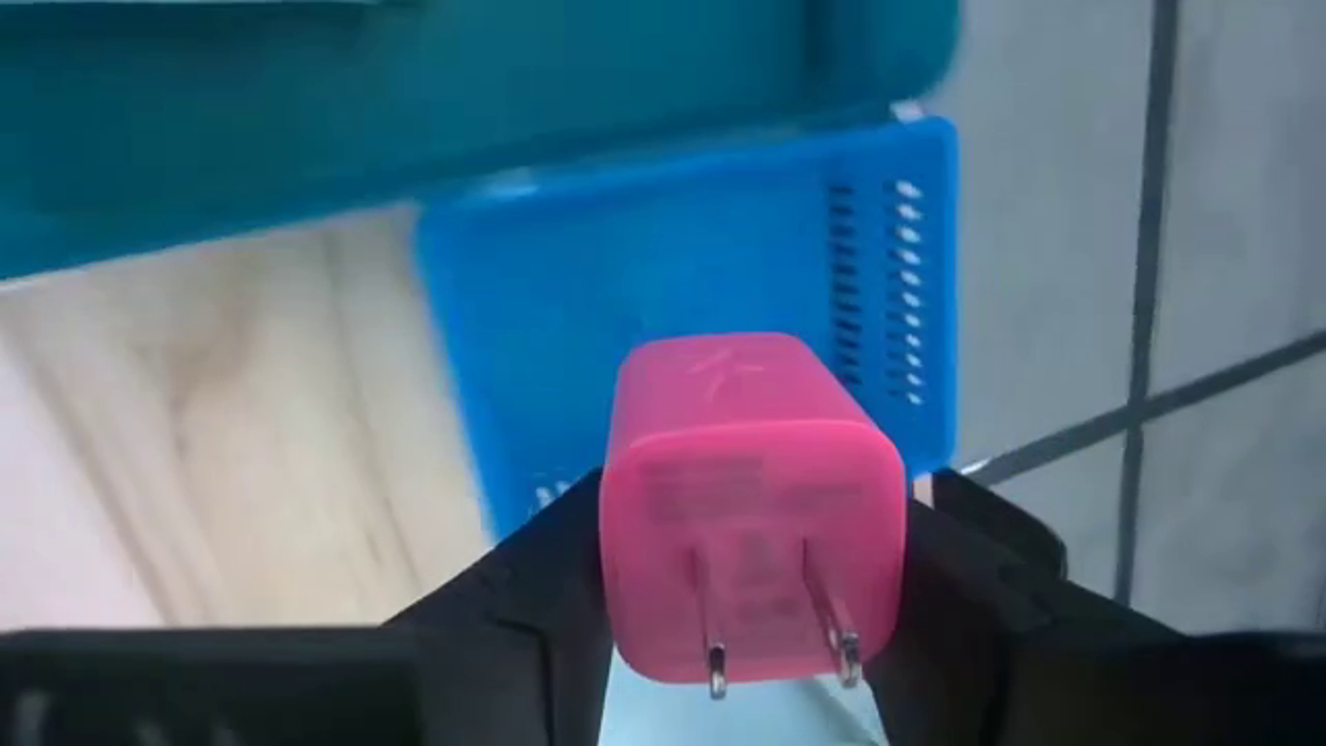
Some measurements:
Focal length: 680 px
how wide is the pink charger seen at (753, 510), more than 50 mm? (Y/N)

N

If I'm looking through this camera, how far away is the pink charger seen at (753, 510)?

~0.072 m

